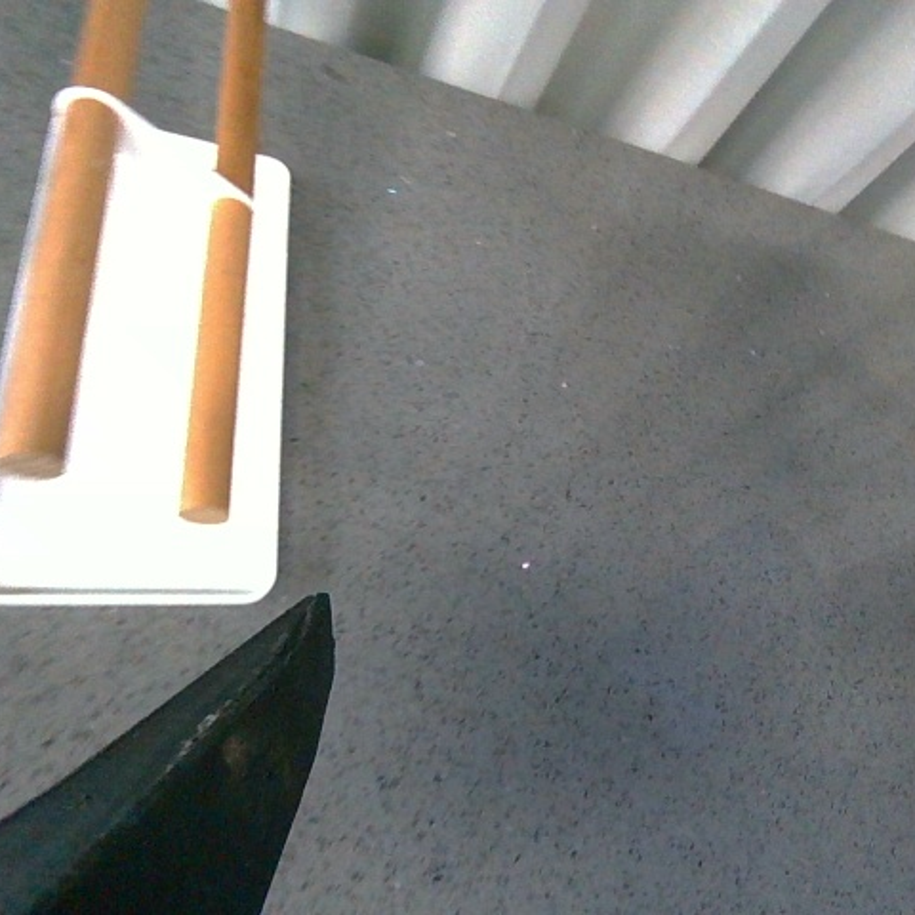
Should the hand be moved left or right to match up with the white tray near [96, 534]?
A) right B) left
B

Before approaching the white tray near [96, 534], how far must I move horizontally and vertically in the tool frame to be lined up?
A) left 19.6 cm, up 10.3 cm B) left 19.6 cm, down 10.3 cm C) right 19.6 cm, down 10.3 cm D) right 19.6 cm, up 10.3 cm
B

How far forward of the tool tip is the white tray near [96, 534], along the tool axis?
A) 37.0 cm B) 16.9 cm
B

